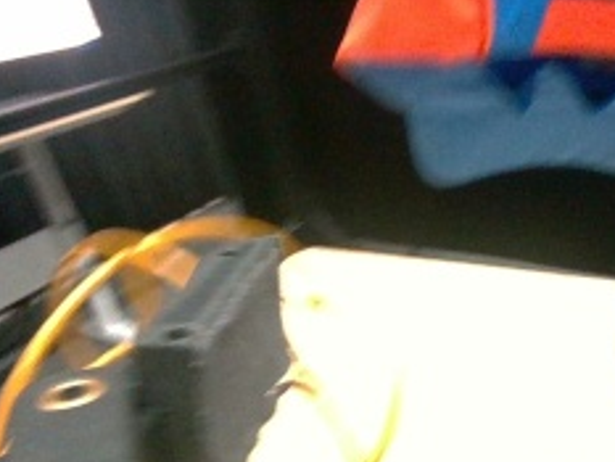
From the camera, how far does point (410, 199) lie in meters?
1.574

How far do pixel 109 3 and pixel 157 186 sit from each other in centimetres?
83.0

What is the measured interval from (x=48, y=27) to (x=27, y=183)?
47.7cm

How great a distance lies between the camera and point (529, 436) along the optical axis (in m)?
0.398

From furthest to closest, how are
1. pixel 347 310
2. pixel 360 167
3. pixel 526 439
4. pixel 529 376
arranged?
1. pixel 360 167
2. pixel 347 310
3. pixel 529 376
4. pixel 526 439

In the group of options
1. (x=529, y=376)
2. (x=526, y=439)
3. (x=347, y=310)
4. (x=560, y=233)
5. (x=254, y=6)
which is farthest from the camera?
(x=254, y=6)

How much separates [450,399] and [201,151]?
2.319 metres

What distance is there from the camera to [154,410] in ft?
0.246

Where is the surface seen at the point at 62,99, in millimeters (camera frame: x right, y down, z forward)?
(-493, -269, 1293)

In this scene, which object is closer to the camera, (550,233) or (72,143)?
(550,233)

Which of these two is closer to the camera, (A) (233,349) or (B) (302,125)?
(A) (233,349)

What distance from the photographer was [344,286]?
0.673m

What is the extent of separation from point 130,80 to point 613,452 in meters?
1.294

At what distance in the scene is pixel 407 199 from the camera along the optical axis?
157.8 centimetres

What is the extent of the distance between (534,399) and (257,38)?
1.250 meters

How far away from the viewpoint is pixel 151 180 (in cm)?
250.8

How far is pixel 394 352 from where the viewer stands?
1.751 ft

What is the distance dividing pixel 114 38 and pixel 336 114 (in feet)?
2.722

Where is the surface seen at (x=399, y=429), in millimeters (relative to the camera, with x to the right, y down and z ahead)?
(73, 157, 441)

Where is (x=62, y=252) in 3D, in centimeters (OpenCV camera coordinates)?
(-71.9, 6.7, 186.1)

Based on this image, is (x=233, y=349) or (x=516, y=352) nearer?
(x=233, y=349)

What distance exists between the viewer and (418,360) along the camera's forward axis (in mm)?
513

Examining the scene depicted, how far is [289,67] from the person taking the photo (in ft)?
5.112
